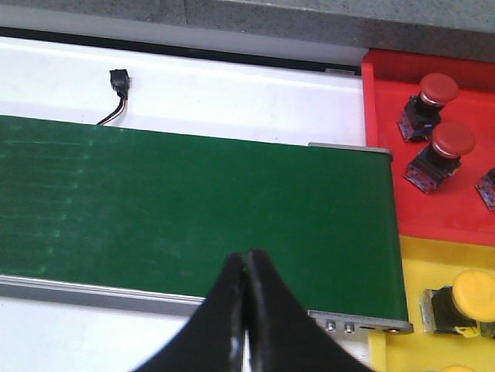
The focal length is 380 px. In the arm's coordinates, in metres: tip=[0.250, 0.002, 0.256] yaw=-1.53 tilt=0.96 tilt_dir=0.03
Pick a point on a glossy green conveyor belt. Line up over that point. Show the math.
Glossy green conveyor belt: at (116, 207)
Where the gripper would land: (252, 369)
Error right in the image ≈ -0.111 m
Error up in the image ≈ 0.121 m
Image right, in the arm's axes = (cos(yaw), sin(yaw)) = (cos(-1.53), sin(-1.53)) = (0.041, -0.999)
Image up, in the arm's axes = (-sin(yaw), cos(yaw)) = (0.999, 0.041)
Move = error right * image right + error up * image up = -0.111 * (0.041, -0.999) + 0.121 * (0.999, 0.041) = (0.116, 0.116) m
New position = tip + move = (0.250, 0.002) + (0.116, 0.116) = (0.366, 0.118) m
Distance to move = sqrt(0.116^2 + 0.116^2) = 0.164 m
Lined up before the move (within 0.02 m)? 0.164 >= 0.02, so no
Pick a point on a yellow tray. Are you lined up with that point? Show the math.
Yellow tray: at (431, 263)
Where the gripper would land: (252, 369)
Error right in the image ≈ 0.174 m
Error up in the image ≈ 0.098 m
Image right, in the arm's axes = (cos(yaw), sin(yaw)) = (cos(-1.53), sin(-1.53)) = (0.041, -0.999)
Image up, in the arm's axes = (-sin(yaw), cos(yaw)) = (0.999, 0.041)
Move = error right * image right + error up * image up = 0.174 * (0.041, -0.999) + 0.098 * (0.999, 0.041) = (0.105, -0.170) m
New position = tip + move = (0.250, 0.002) + (0.105, -0.170) = (0.355, -0.168) m
Distance to move = sqrt(0.105^2 + (-0.170)^2) = 0.200 m
Lined up (within 0.02 m)? 0.200 >= 0.02, so no
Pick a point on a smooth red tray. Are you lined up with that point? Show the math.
Smooth red tray: at (452, 213)
Where the gripper would land: (252, 369)
Error right in the image ≈ 0.211 m
Error up in the image ≈ 0.152 m
Image right, in the arm's axes = (cos(yaw), sin(yaw)) = (cos(-1.53), sin(-1.53)) = (0.041, -0.999)
Image up, in the arm's axes = (-sin(yaw), cos(yaw)) = (0.999, 0.041)
Move = error right * image right + error up * image up = 0.211 * (0.041, -0.999) + 0.152 * (0.999, 0.041) = (0.160, -0.205) m
New position = tip + move = (0.250, 0.002) + (0.160, -0.205) = (0.410, -0.203) m
Distance to move = sqrt(0.160^2 + (-0.205)^2) = 0.260 m
Lined up (within 0.02 m)? 0.260 >= 0.02, so no
